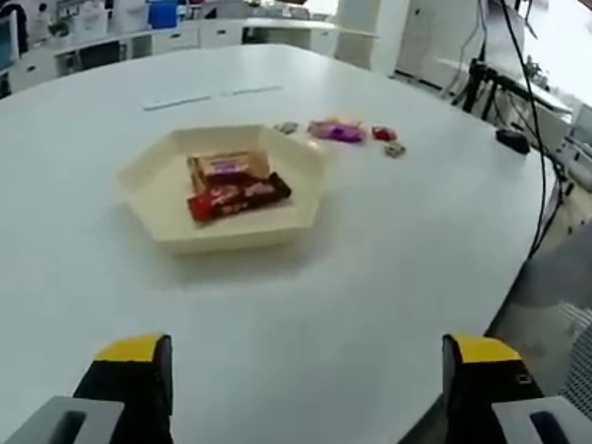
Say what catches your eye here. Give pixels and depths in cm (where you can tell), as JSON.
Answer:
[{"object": "cream tray", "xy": [165, 212], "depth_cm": 25.6}, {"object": "white table", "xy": [10, 247]}]

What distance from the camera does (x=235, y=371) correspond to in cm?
16.4

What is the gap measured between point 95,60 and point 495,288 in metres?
3.247

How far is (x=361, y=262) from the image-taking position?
0.794 feet

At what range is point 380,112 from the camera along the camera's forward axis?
21.40 inches

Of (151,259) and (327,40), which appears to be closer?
(151,259)

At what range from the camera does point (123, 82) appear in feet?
1.982

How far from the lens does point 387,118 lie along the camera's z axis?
52.7 centimetres

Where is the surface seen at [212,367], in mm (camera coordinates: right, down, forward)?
(-50, 87, 164)

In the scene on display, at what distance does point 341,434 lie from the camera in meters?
0.138

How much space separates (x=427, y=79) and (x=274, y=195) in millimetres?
4893

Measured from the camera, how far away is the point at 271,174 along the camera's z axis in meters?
0.292

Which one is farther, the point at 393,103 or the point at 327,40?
the point at 327,40

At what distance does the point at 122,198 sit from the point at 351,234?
0.228 meters

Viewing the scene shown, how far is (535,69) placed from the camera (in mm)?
2211

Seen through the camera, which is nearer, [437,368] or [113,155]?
[437,368]

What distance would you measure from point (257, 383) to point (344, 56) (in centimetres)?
410.7

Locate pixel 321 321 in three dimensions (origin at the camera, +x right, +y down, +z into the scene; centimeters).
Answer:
(1.7, 6.7, 19.8)
